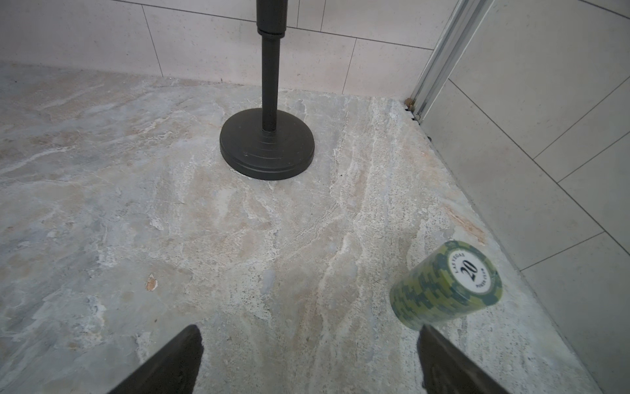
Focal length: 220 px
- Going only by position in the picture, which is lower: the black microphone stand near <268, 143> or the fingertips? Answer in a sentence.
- The fingertips are lower in the picture.
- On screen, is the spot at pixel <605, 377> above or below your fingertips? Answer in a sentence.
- In the image, the spot at pixel <605, 377> is below the fingertips.
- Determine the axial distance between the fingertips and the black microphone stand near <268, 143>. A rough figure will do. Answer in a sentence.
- Moving straight along its axis, the tool tip reaches the level of the black microphone stand near <268, 143> after 194mm.
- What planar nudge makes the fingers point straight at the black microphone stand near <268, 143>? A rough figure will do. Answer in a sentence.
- Aligning the claw with the black microphone stand near <268, 143> in the gripper's frame takes 45mm left and 37mm up.
